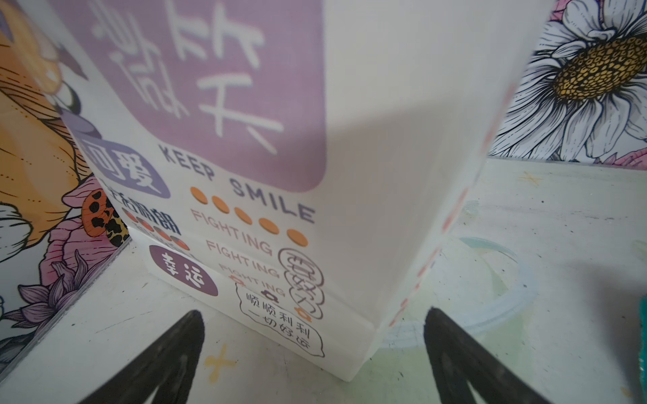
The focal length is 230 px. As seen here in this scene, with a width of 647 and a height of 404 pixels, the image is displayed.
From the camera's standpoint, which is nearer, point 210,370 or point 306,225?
point 306,225

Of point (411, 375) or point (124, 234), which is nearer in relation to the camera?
point (411, 375)

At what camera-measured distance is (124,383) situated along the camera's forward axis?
0.201ft

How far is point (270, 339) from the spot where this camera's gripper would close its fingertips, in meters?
0.116

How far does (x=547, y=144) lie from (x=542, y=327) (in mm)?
361

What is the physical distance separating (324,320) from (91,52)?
128mm

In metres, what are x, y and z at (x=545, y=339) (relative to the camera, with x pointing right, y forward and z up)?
(0.189, 0.187, -0.112)

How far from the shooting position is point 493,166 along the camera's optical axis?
37.5 cm

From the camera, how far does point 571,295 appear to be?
0.703ft

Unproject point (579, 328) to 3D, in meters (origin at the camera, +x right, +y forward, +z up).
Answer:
(0.224, 0.193, -0.106)

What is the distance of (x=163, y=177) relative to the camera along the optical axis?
0.094 metres

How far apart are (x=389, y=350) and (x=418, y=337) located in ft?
0.090

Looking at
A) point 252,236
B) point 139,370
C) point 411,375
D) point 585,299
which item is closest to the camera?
point 139,370

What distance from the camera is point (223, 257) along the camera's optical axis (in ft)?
0.408

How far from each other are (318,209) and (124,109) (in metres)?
0.070

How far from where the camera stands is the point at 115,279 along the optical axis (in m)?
0.225

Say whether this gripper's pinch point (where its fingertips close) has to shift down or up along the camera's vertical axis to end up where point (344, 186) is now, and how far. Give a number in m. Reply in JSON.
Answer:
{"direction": "up", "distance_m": 0.053}

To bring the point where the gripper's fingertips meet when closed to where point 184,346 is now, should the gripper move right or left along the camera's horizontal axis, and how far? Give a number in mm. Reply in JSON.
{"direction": "left", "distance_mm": 46}

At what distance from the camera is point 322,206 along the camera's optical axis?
59mm

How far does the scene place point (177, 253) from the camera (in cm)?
17.3

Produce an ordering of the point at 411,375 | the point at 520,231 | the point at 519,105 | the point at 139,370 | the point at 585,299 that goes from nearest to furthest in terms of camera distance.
1. the point at 139,370
2. the point at 411,375
3. the point at 585,299
4. the point at 520,231
5. the point at 519,105

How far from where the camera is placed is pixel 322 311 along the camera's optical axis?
110 mm

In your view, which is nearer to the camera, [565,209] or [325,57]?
[325,57]

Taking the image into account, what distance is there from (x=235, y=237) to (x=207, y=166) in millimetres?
40

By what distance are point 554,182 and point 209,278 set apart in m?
0.479

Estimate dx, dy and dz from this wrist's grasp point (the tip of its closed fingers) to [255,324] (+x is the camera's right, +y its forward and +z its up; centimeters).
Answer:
(-4.7, 8.9, -4.7)

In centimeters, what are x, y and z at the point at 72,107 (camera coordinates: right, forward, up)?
(-9.5, 8.9, 3.2)
